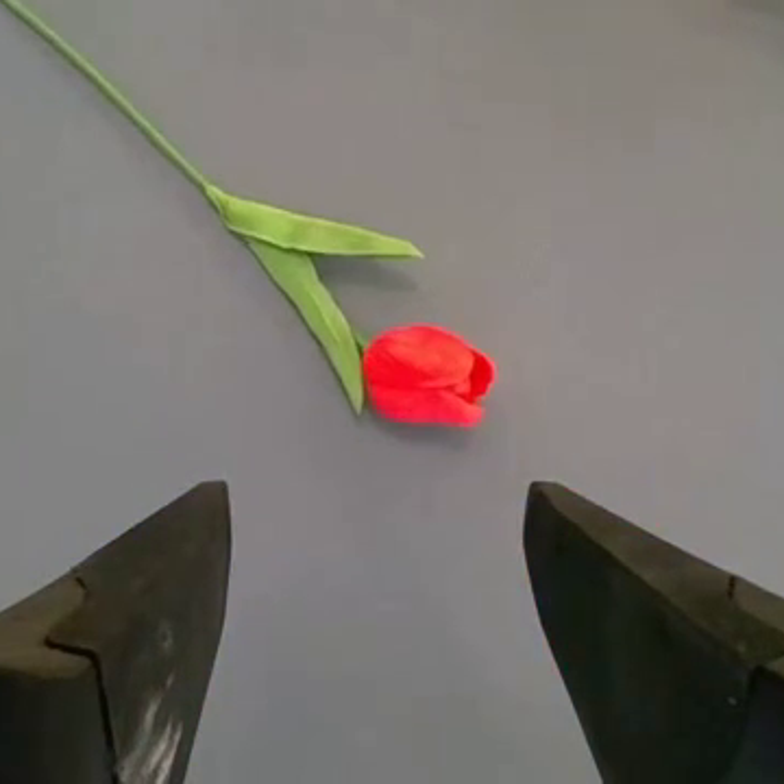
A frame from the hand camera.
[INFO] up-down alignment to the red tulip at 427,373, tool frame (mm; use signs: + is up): -23
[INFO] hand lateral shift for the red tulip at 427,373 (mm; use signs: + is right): +28
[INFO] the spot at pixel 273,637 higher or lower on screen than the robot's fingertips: lower
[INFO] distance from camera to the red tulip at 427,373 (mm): 244
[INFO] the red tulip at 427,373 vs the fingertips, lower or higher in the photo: higher
